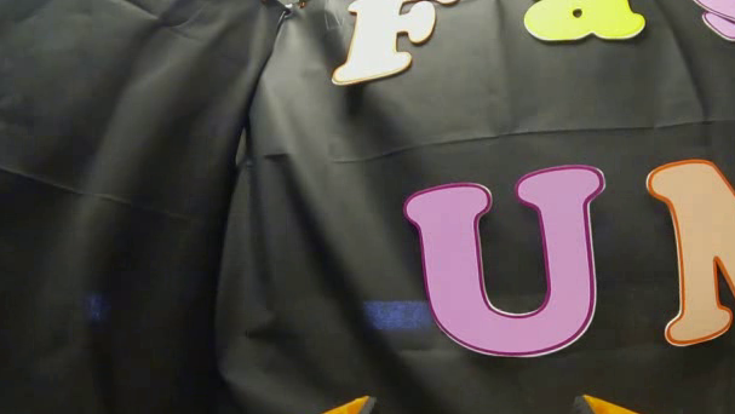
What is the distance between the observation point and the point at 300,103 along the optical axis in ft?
2.429

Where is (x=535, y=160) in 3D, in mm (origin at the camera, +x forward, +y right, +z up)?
(474, 219, 73)

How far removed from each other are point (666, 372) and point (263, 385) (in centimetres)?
68.3

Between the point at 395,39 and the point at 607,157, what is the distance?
0.449m

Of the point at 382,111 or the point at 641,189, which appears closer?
the point at 641,189

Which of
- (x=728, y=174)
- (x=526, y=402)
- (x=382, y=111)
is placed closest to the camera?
(x=728, y=174)

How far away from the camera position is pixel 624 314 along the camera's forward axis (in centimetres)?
38.8

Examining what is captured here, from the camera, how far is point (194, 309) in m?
0.662

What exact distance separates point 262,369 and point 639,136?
76.4 cm

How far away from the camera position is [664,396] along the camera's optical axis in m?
0.346

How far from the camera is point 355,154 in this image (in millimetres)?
644

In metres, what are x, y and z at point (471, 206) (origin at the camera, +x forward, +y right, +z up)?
(0.514, 0.141, 0.001)

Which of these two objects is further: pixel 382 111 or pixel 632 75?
pixel 382 111

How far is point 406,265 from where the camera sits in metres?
0.562

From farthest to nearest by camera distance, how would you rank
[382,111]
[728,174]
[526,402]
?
[382,111], [526,402], [728,174]

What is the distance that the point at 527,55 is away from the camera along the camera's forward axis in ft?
1.677

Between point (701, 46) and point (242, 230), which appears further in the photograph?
point (242, 230)

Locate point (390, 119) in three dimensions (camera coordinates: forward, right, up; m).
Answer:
(0.615, 0.032, 0.161)

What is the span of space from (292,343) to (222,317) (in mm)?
166

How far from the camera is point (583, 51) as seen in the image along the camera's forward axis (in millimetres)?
465

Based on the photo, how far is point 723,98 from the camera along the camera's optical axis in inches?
13.59

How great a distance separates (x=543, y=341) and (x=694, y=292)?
21.6cm

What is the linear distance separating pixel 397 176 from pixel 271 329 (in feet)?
1.263
